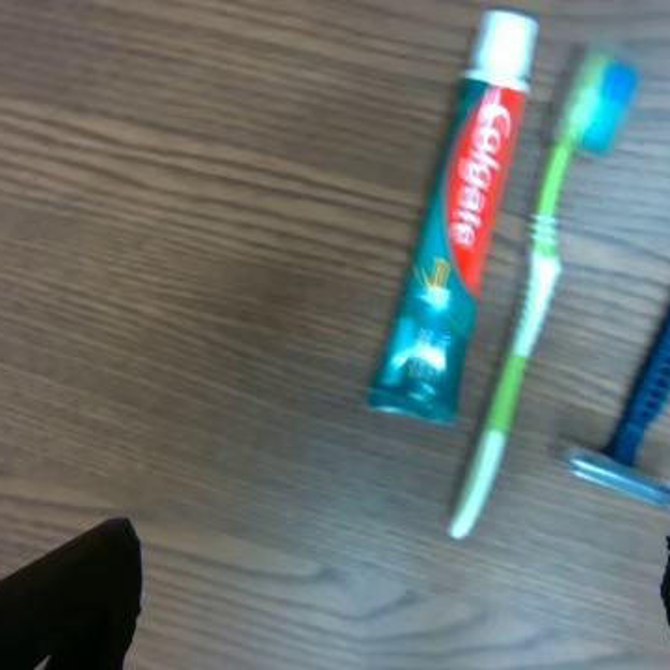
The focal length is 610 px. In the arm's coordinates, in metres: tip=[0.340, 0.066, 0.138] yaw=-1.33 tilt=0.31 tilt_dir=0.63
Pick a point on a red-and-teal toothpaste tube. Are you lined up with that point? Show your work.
Red-and-teal toothpaste tube: pixel (419, 373)
Spot straight below the gripper: (447, 367)
Offset right in the image ≈ -0.011 m
Offset up in the image ≈ -0.002 m
Image right, in the arm's axes = (cos(yaw), sin(yaw)) = (cos(-1.33), sin(-1.33)) = (0.238, -0.971)
Image up, in the arm's axes = (-sin(yaw), cos(yaw)) = (0.971, 0.238)
Move = offset right * image right + offset up * image up = -0.011 * (0.238, -0.971) + (-0.002) * (0.971, 0.238) = (-0.005, 0.010) m
New position = tip + move = (0.340, 0.066) + (-0.005, 0.010) = (0.335, 0.076) m
Length of the move = sqrt((-0.005)^2 + 0.010^2) = 0.011 m
Lined up (within 0.02 m)? 0.011 < 0.02, so yes
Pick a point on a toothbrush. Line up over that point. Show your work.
Toothbrush: pixel (605, 82)
Spot straight below the gripper: (447, 367)
Offset right in the image ≈ 0.050 m
Offset up in the image ≈ 0.099 m
Image right, in the arm's axes = (cos(yaw), sin(yaw)) = (cos(-1.33), sin(-1.33)) = (0.238, -0.971)
Image up, in the arm's axes = (-sin(yaw), cos(yaw)) = (0.971, 0.238)
Move = offset right * image right + offset up * image up = 0.050 * (0.238, -0.971) + 0.099 * (0.971, 0.238) = (0.108, -0.025) m
New position = tip + move = (0.340, 0.066) + (0.108, -0.025) = (0.448, 0.041) m
Length of the move = sqrt(0.108^2 + (-0.025)^2) = 0.111 m
Lined up already (within 0.02 m)? 0.111 >= 0.02, so no
